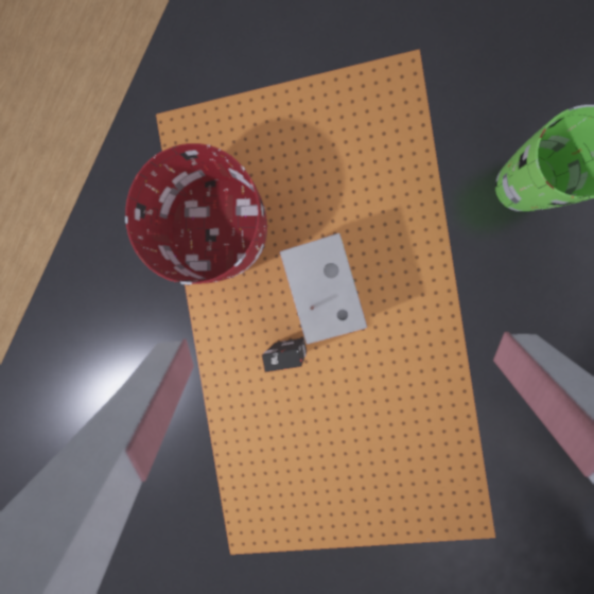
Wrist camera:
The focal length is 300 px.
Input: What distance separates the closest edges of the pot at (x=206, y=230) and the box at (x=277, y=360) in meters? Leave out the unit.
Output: 0.096
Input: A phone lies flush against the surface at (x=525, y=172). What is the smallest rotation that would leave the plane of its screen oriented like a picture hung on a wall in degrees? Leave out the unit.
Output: 4
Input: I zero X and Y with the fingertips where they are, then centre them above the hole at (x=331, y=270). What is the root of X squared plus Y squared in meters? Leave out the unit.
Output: 0.035
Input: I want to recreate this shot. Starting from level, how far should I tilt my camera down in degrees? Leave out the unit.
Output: 83
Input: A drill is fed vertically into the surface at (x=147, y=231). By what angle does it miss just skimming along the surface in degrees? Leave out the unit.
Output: 5
